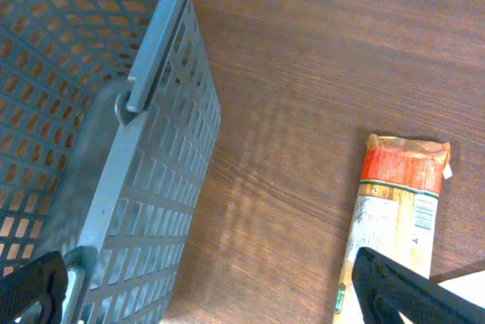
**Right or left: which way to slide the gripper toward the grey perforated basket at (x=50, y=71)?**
left

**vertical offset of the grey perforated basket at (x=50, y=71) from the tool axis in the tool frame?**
up: 8 millimeters

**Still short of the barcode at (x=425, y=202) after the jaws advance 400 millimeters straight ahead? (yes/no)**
no

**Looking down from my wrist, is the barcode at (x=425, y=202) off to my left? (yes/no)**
no

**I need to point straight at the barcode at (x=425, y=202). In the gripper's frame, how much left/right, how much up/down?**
right: 244 millimeters, then down: 114 millimeters

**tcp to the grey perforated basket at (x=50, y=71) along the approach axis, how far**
347 millimeters

